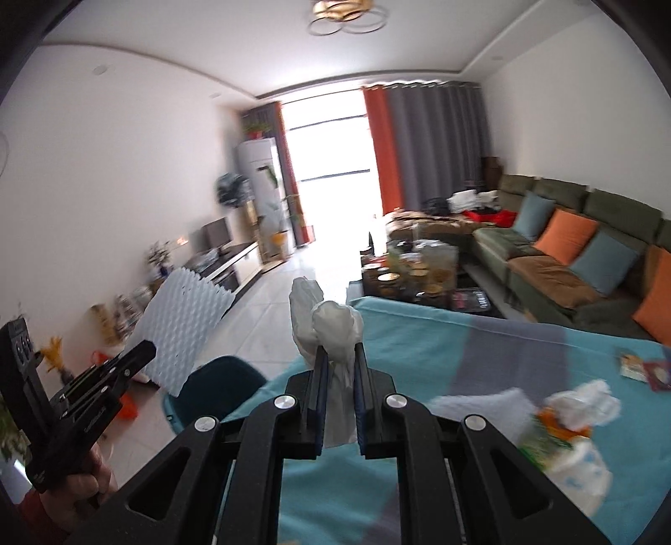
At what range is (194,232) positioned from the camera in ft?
7.725

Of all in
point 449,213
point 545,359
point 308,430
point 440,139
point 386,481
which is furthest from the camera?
point 440,139

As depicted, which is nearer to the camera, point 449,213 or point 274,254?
point 449,213

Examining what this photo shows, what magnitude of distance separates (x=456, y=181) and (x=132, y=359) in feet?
12.997

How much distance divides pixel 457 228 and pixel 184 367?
240.1 cm

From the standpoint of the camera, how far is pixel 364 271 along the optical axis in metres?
1.243

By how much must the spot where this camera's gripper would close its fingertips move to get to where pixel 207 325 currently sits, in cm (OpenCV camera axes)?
(-12.1, -0.5, 8.6)

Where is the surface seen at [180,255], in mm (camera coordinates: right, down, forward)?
(-1519, -344, 2148)

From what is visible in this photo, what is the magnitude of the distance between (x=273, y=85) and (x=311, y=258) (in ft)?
8.136

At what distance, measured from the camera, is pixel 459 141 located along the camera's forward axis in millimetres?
2947

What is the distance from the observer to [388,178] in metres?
3.382

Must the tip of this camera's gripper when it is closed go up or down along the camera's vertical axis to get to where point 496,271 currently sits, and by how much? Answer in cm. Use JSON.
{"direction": "up", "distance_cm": 18.6}

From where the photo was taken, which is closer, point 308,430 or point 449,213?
point 308,430

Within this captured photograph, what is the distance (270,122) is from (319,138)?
0.805 metres

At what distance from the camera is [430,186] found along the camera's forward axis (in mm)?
3341

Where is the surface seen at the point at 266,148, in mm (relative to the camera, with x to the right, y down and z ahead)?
(-988, -1966, 3060)

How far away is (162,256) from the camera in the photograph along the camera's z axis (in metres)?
1.809

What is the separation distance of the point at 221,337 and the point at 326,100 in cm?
356.3

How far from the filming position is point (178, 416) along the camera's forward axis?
0.385 m

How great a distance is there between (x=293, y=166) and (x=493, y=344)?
3.786 metres

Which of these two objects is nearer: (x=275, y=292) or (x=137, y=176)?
(x=137, y=176)

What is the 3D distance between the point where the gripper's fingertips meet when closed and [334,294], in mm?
2209

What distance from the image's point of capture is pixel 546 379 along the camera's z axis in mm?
241

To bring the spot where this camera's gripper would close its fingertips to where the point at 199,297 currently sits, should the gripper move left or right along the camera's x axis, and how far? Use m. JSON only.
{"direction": "left", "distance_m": 0.133}

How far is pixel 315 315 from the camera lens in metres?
0.122

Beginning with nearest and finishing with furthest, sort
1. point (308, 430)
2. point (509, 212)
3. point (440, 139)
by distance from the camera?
point (308, 430) → point (509, 212) → point (440, 139)

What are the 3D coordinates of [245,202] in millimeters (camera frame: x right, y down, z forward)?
(-1178, -1132, 3003)
